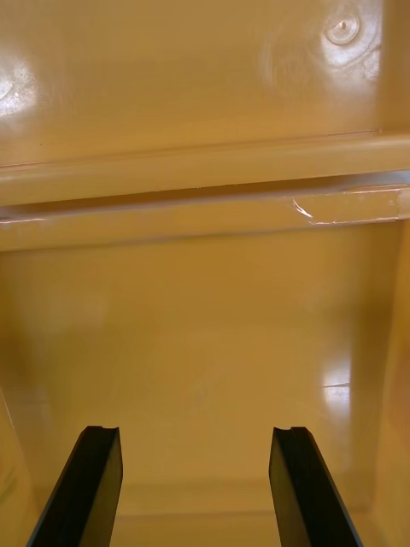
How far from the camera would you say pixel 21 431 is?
0.911 ft

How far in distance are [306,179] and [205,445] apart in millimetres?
230

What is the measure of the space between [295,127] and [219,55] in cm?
5.9

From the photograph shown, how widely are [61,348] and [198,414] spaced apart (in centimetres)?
11.9

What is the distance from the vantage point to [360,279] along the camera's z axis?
0.23m

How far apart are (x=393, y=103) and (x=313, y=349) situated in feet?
0.55

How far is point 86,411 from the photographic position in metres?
0.27

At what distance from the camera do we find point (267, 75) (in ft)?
0.63

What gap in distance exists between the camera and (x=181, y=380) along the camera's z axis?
0.849 feet

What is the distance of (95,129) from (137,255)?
0.268 feet

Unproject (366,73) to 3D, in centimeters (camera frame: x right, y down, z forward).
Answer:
(9.7, -11.5, 19.2)

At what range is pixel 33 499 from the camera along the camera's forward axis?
0.30 m

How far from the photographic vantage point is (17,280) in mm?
234

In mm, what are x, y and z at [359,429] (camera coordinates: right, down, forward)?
(132, 127, 272)

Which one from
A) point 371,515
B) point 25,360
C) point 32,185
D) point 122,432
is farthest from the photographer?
point 371,515

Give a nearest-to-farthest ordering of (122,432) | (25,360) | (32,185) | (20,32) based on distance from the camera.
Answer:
(32,185)
(20,32)
(25,360)
(122,432)

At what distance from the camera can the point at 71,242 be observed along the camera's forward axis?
163 mm

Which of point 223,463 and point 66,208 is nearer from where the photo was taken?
point 66,208

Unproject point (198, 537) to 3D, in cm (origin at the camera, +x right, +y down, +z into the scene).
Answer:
(0.1, 23.2, 29.3)

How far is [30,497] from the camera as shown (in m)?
0.29

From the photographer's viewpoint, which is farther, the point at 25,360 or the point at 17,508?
the point at 17,508

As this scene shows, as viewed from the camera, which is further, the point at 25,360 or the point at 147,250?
the point at 25,360

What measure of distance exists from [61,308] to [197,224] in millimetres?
137
